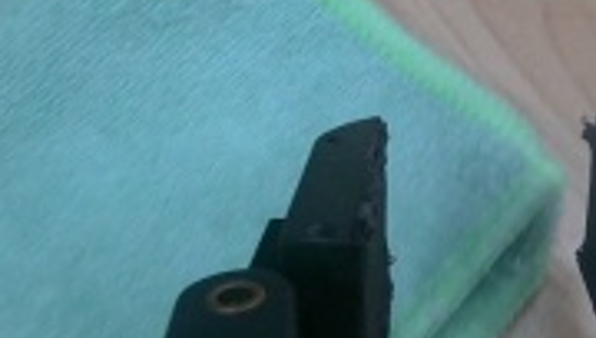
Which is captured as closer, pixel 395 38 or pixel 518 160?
pixel 518 160

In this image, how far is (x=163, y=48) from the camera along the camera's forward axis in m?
0.161

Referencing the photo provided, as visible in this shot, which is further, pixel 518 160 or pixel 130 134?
pixel 130 134

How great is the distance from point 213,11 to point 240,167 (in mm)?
40

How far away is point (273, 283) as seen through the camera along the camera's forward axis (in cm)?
7.3

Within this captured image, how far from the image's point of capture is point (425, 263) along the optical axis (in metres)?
0.108

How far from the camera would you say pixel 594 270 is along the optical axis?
0.096 metres

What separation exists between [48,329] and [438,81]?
8.0 cm

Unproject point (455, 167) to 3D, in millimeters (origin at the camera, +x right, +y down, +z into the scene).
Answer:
(26, 0, 117)

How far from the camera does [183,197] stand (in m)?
0.143

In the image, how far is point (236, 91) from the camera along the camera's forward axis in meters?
0.148

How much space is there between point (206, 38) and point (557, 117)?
0.075 m

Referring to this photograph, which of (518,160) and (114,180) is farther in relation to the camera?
(114,180)

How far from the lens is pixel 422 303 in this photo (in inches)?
4.10

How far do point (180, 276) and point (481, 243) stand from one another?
0.169 ft

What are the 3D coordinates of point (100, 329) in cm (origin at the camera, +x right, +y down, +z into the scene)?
(-3.1, 2.6, 12.6)

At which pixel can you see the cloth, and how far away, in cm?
(107, 150), 15.6 cm

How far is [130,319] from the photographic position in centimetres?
12.5
